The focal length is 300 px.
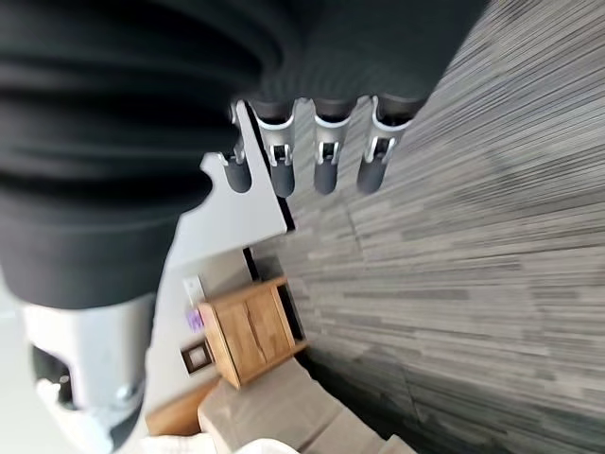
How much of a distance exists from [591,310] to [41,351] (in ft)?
2.629

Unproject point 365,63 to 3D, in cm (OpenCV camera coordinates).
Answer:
(1.9, -4.5, 7.5)

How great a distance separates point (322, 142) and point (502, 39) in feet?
2.068

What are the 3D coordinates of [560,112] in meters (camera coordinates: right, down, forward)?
(0.465, -0.225, 0.505)

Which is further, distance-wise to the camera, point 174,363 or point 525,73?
point 174,363

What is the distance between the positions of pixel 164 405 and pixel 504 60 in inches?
64.87

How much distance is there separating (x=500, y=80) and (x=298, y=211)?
78.2cm

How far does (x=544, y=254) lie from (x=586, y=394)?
12.11 inches

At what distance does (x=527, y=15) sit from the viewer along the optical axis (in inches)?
19.51

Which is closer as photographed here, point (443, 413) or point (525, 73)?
point (525, 73)

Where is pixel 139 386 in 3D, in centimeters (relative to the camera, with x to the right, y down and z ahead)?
(-5.1, 4.9, 10.3)

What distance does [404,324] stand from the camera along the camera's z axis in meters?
0.953

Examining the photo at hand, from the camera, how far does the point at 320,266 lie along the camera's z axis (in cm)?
122.4

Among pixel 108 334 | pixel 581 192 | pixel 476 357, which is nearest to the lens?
pixel 108 334

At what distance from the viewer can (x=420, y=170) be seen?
2.452 feet

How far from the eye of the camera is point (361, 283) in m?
1.053

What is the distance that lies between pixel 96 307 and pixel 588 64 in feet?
2.332

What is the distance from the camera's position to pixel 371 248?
964 mm

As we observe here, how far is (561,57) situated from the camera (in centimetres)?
48.0

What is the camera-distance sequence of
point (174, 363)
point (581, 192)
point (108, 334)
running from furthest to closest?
point (174, 363)
point (581, 192)
point (108, 334)

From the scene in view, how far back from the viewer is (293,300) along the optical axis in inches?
58.48

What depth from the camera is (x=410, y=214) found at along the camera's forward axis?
809 millimetres

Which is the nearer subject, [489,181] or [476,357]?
[489,181]
